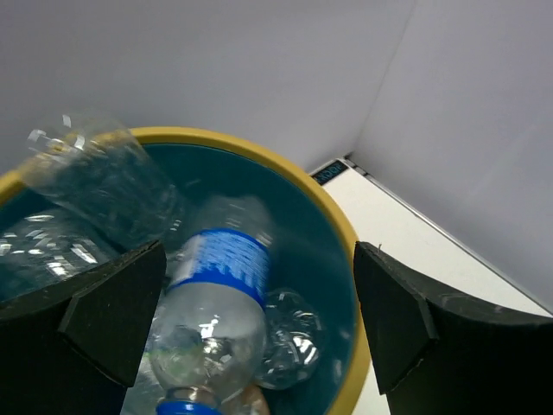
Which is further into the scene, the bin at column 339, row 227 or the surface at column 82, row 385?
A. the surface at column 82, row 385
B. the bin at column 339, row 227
B
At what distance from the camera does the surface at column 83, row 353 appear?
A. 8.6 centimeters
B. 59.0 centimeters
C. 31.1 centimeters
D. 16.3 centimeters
A
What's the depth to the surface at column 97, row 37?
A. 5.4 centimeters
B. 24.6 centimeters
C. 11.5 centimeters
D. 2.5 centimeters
B
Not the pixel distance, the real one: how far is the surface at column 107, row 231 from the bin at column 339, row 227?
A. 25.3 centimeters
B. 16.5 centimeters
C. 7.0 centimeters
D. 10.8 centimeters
B
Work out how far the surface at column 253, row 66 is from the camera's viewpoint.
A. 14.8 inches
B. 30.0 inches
A
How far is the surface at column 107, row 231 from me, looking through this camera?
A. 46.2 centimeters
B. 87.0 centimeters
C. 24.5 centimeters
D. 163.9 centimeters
C
